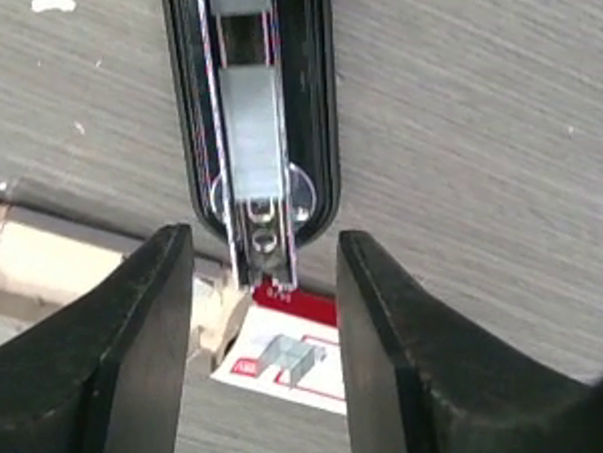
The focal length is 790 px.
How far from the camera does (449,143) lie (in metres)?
0.215

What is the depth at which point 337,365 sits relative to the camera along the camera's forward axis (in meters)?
0.255

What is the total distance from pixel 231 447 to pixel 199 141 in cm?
14.9

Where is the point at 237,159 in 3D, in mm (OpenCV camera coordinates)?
(-15, -16, 182)

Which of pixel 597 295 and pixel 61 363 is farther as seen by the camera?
pixel 597 295

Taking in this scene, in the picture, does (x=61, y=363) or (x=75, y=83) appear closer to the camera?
(x=61, y=363)

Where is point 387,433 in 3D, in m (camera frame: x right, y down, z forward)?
(0.009, 0.021, 0.082)

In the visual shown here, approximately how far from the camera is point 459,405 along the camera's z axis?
6.5 centimetres

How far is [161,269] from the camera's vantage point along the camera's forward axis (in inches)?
4.63

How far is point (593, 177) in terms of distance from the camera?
22.3cm

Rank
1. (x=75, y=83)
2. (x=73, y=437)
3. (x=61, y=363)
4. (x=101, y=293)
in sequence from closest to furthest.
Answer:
(x=73, y=437) → (x=61, y=363) → (x=101, y=293) → (x=75, y=83)

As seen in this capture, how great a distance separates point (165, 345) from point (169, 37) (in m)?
0.101

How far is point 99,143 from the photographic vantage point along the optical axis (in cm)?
21.6

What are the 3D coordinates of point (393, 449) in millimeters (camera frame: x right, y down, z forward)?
(9, 21, 78)

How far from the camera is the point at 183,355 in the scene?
0.425ft

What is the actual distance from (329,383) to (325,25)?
0.408 ft

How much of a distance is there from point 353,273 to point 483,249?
0.132m

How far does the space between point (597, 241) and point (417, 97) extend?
77mm

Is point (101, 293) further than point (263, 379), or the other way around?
point (263, 379)

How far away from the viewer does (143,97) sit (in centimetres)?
20.6

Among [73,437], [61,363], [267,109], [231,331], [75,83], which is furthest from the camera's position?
[231,331]

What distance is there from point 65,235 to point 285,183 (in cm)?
7.7

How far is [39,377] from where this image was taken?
78 millimetres
